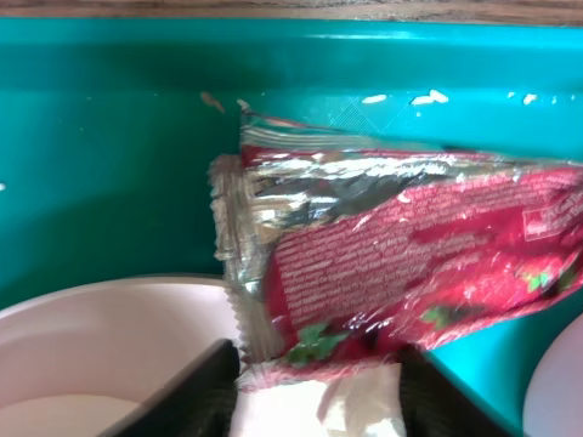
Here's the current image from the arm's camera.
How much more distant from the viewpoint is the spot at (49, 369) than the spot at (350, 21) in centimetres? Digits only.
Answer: 2.5
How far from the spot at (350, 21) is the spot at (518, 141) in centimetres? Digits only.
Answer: 6.6
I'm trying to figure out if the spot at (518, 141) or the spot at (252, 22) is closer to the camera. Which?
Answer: spot at (252, 22)
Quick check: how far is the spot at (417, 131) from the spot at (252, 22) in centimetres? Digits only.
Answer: 5.6
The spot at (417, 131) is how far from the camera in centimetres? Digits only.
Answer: 11.6
